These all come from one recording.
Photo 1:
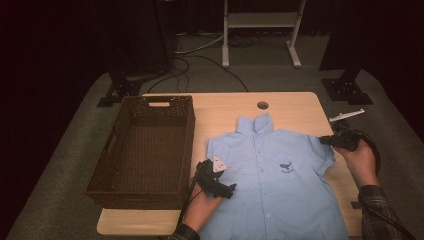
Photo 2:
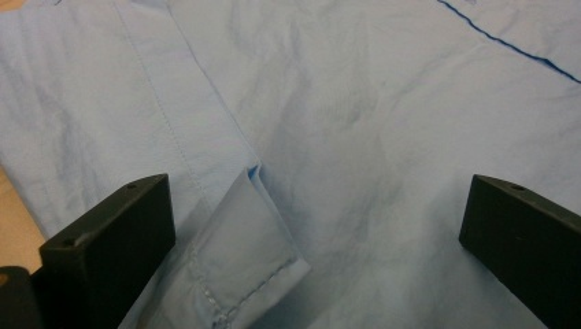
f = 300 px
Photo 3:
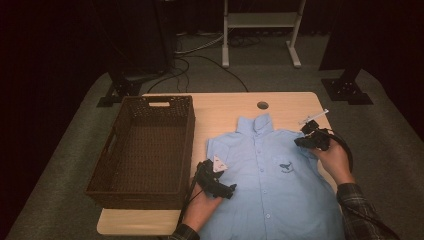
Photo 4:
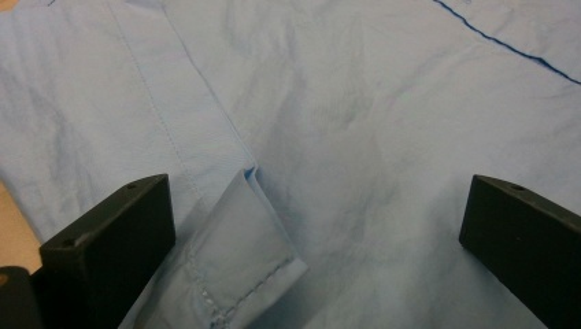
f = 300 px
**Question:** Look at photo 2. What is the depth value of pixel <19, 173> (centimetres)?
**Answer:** approximately 13.5 centimetres

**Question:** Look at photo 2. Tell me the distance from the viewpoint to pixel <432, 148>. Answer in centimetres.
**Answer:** approximately 14.7 centimetres

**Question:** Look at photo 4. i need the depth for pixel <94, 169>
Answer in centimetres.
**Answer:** approximately 14.0 centimetres

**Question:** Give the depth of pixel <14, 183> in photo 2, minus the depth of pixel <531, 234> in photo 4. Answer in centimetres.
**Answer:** 5.8 centimetres

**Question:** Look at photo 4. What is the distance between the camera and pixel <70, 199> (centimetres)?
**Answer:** approximately 13.1 centimetres

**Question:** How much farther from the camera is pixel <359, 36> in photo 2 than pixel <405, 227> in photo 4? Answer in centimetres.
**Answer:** 6.3 centimetres

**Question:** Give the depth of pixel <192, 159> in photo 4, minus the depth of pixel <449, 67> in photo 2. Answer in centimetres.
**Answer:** -2.4 centimetres

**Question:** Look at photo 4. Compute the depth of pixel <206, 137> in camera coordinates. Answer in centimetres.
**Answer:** approximately 15.6 centimetres

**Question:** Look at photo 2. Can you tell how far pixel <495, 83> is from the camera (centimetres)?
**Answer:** approximately 16.5 centimetres

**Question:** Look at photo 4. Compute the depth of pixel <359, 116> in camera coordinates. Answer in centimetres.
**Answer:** approximately 16.4 centimetres

